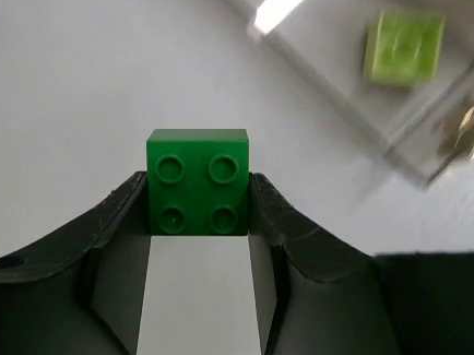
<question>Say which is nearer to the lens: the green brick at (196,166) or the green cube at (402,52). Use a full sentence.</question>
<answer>Between the green brick at (196,166) and the green cube at (402,52), the one that comes first in depth is the green brick.</answer>
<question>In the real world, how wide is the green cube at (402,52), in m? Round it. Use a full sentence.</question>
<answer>A grasp on the green cube at (402,52) requires a jaw opening of about 0.04 m.</answer>
